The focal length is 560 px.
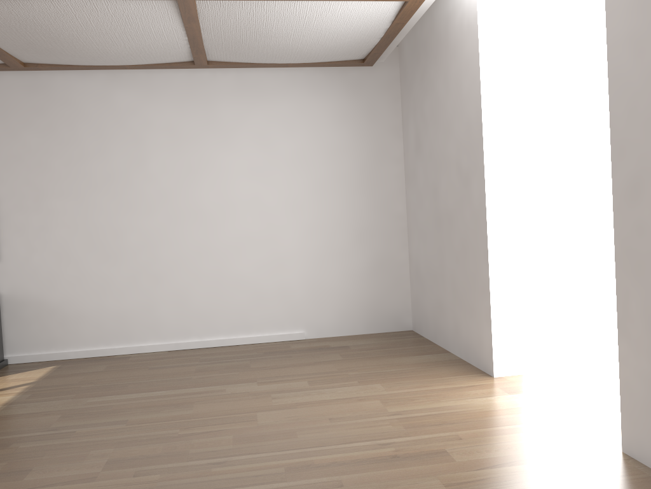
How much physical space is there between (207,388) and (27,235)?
89.2 inches

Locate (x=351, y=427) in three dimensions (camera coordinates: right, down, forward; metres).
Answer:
(0.13, 0.91, 2.79)

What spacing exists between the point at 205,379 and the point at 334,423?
1.33 metres

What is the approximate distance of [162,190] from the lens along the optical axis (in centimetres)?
485

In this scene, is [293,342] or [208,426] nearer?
[208,426]

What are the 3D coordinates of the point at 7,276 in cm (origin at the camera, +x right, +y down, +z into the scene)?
(-264, 27, 468)

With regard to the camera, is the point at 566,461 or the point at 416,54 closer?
the point at 566,461

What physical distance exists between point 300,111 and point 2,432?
10.9ft

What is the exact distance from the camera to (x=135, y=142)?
4809mm

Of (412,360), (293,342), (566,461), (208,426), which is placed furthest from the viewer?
(293,342)

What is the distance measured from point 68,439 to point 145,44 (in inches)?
103

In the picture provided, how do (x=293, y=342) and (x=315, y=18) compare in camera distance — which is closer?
(x=315, y=18)

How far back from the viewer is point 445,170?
413 centimetres

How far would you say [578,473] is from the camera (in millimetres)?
2170

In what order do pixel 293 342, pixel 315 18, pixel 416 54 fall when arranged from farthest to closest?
pixel 293 342
pixel 416 54
pixel 315 18

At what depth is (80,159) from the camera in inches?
187

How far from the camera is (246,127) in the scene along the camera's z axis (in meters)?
4.94

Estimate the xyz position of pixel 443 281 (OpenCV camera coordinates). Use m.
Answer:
(0.90, 0.28, 4.32)

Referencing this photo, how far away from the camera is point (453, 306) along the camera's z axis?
414cm

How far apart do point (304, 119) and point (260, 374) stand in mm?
2313

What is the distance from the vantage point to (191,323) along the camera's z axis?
4.91 meters

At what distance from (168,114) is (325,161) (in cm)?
142

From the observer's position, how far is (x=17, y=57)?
4.21 metres
